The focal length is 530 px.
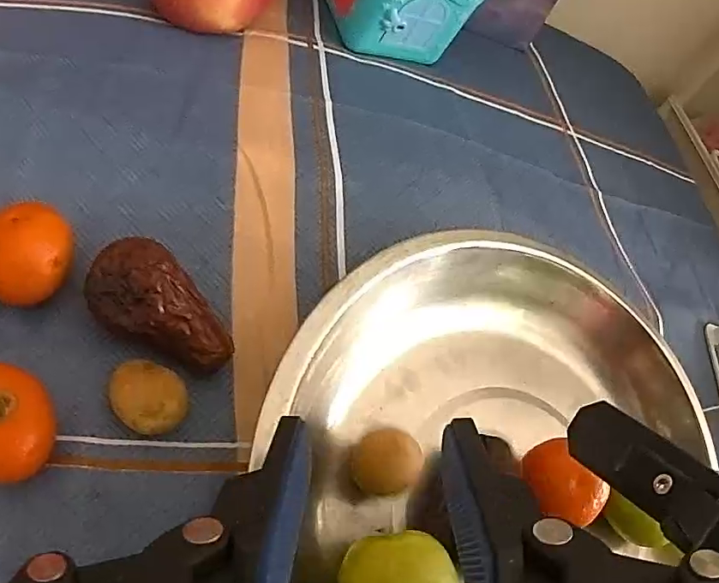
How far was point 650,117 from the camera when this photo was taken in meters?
0.46

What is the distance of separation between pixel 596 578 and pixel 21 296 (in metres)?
0.17

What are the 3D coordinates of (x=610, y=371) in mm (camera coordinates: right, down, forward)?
(128, 41, 245)

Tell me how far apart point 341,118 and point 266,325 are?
0.12m

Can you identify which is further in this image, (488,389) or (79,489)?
(488,389)

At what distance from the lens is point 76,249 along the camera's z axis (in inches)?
6.86

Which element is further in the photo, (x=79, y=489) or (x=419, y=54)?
(x=419, y=54)

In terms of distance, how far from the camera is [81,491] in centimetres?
14.1

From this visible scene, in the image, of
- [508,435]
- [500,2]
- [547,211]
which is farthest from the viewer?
[500,2]

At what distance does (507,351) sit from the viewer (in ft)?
0.77

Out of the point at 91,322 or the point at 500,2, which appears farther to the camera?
the point at 500,2

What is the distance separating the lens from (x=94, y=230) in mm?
180

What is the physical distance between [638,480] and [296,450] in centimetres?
9.0

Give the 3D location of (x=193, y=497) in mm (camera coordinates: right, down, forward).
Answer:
(-54, 67, 156)

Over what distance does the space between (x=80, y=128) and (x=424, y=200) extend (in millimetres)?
161

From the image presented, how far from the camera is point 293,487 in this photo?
0.10 meters

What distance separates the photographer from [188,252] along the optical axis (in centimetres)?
19.1

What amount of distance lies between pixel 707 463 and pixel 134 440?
0.26 m

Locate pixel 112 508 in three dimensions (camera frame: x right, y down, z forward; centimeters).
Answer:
(-7.8, 6.8, 14.3)

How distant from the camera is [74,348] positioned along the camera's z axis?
0.16m

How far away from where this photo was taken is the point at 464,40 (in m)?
0.36

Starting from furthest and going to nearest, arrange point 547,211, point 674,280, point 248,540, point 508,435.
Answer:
point 674,280
point 547,211
point 508,435
point 248,540

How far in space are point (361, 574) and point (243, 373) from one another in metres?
0.08
